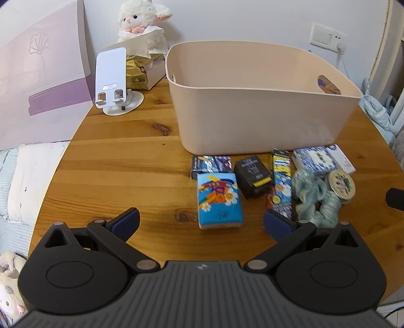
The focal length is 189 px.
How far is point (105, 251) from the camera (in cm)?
6.9
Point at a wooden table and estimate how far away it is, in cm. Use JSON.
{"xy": [121, 162], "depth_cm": 27.0}
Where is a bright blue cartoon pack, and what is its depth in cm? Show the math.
Position in the image: (219, 199)
Opposite edges: (197, 202), (240, 198)
Span in the image = √((240 - 197)² + (202 - 198)²) = 43 px
Real span ≈ 4.8 cm
Depth = focal length × real span / span in the image = 189 × 4.8 / 43 = 21.1 cm
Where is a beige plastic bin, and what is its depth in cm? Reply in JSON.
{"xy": [263, 111], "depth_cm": 19.6}
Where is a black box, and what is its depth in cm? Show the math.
Position in the image: (253, 177)
Opposite edges: (246, 157), (261, 196)
Span in the image = √((261 - 246)² + (196 - 157)²) = 42 px
Real span ≈ 5.1 cm
Depth = focal length × real span / span in the image = 189 × 5.1 / 42 = 22.9 cm
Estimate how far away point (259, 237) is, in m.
0.20
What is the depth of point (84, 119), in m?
0.35
